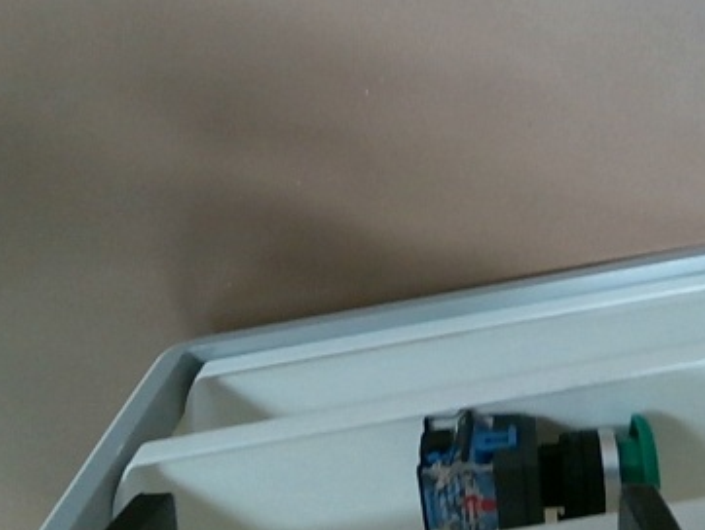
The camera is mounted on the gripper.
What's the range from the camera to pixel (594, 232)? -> Around 31.9 cm.
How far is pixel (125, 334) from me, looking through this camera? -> Around 37.3 cm.
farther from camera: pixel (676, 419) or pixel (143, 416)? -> Pixel (143, 416).
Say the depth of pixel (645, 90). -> Around 29.1 cm.
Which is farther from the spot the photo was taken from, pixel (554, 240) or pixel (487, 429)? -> Pixel (554, 240).
